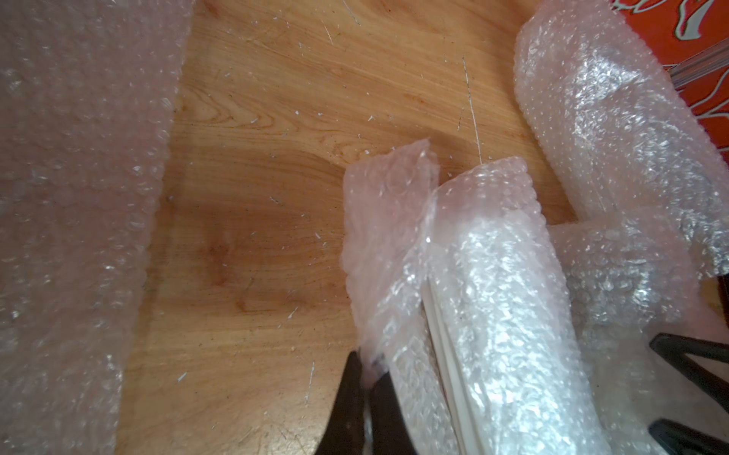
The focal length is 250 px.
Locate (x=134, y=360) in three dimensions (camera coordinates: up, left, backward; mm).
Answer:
(-71, 126, -137)

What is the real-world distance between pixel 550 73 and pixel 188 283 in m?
0.356

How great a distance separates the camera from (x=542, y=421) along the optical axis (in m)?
0.128

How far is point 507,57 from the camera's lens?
0.322 metres

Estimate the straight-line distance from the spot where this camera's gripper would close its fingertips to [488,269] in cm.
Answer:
8.2

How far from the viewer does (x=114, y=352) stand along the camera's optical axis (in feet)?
0.439

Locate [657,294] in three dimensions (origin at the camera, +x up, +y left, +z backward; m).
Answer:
(-0.051, -0.212, -0.188)

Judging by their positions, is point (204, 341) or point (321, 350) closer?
point (204, 341)

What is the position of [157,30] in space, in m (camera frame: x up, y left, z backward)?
(0.121, 0.143, -0.173)

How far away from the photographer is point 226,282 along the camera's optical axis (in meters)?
0.161

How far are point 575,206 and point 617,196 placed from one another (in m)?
0.045

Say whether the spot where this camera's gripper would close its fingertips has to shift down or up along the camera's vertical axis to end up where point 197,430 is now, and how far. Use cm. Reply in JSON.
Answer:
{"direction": "down", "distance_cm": 5.9}

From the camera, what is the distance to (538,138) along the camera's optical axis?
296 mm

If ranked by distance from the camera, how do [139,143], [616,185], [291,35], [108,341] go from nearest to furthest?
[108,341] < [139,143] < [291,35] < [616,185]

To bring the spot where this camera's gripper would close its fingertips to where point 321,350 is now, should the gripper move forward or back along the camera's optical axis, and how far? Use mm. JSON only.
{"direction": "forward", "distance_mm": 79}

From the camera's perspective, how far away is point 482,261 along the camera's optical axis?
0.139 meters

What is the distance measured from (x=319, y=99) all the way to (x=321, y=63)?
0.033 metres

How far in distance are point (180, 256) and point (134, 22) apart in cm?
14.9

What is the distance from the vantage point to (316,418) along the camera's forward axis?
16.5cm

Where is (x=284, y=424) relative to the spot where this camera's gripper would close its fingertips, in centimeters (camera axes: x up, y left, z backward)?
(-6.8, 5.2, -6.3)

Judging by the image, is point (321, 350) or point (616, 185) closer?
point (321, 350)

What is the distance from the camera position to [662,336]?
0.179m

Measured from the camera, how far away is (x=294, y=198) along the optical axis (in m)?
0.188

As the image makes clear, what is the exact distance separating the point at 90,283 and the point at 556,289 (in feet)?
0.860

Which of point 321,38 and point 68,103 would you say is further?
point 321,38

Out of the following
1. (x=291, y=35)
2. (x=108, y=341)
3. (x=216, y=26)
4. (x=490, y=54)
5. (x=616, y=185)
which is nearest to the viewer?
(x=108, y=341)
